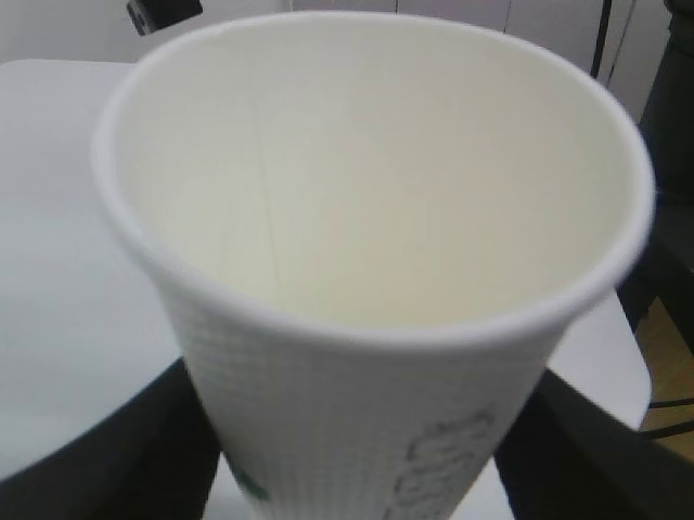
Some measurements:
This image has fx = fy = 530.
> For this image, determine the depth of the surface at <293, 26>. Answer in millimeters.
102mm
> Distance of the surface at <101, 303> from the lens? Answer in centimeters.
33.2cm
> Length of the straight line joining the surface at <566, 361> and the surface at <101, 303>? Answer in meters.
0.278m
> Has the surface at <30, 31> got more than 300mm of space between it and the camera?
yes
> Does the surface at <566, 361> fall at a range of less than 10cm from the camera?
no
